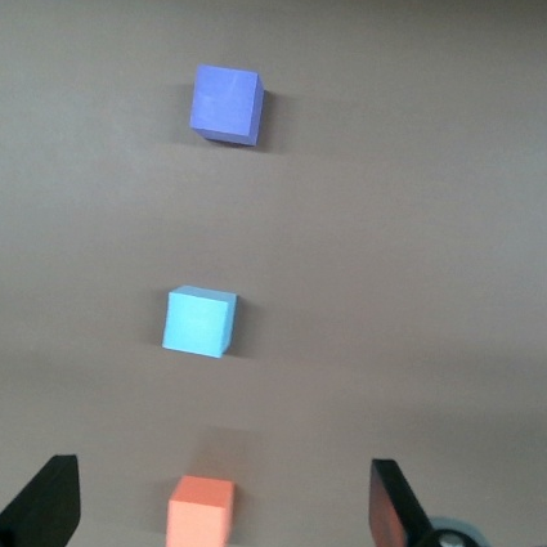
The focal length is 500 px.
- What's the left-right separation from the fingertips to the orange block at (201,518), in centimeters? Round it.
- left by 5 centimeters
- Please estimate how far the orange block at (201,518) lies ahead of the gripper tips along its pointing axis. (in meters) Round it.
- 0.35 meters
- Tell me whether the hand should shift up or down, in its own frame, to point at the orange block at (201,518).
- down
